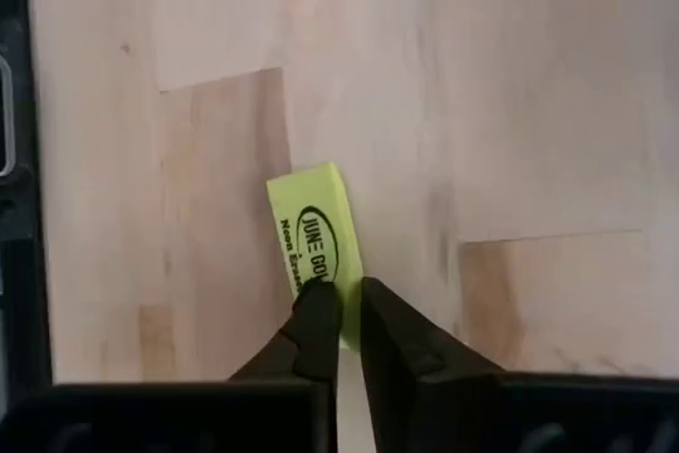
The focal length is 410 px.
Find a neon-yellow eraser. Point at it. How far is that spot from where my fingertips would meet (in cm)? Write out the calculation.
Where the fingertips would meet: pixel (348, 297), depth ≈ 10.9 cm
Neon-yellow eraser: pixel (318, 253), depth ≈ 10.9 cm
Forward = object depth − fingertip depth = 10.9 − 10.9 = 0.0 cm
Right of the fingertips ≈ -0.8 cm
Down from the fingertips ≈ -1.2 cm
Straight-line distance = √(forward² + right² + down²) = √(0.0² + (-0.8)² + (-1.2)²) = 1.4 cm
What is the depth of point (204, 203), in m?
0.127
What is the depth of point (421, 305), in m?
0.111
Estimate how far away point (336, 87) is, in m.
0.117
